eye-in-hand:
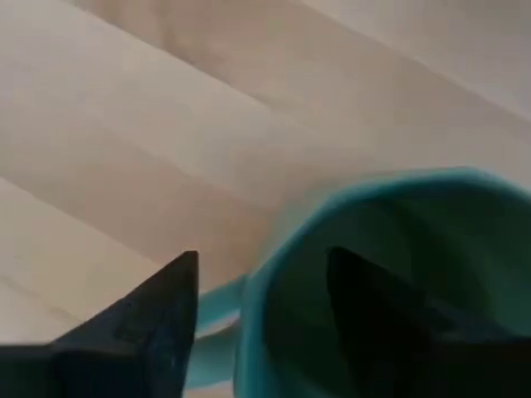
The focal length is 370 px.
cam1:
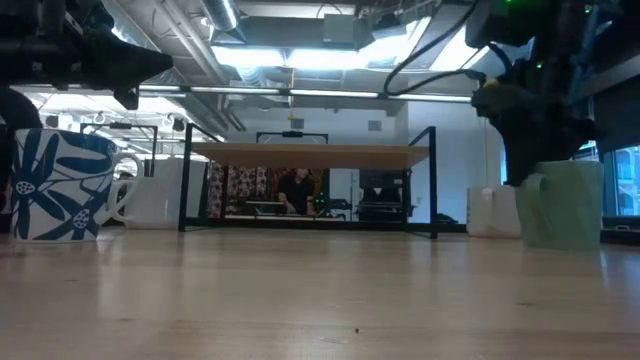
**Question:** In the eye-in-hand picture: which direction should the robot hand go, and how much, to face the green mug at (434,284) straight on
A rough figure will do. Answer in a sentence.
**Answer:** Translate 8 cm right and 3 cm down.

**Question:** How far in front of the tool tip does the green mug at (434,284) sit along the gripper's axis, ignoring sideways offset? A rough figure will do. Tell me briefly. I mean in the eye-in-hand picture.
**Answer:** The green mug at (434,284): 4 cm.

